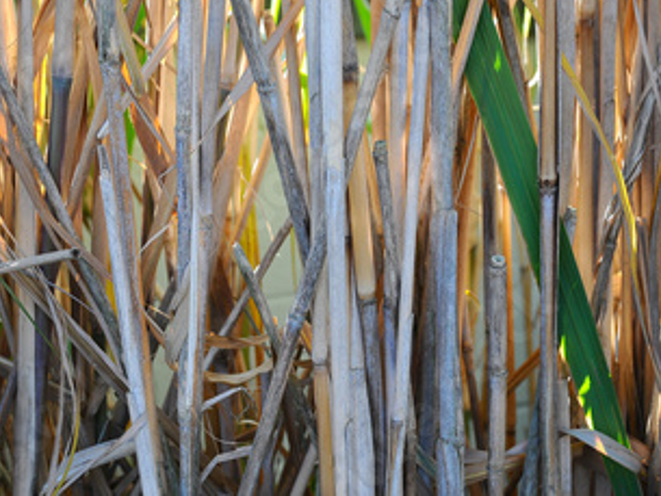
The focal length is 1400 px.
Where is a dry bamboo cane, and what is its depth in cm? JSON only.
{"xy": [365, 263], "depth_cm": 150.3}
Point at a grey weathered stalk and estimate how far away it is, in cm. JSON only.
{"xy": [189, 174], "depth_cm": 147.1}
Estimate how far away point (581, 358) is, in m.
1.584
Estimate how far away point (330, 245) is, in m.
1.440
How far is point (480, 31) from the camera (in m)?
1.517
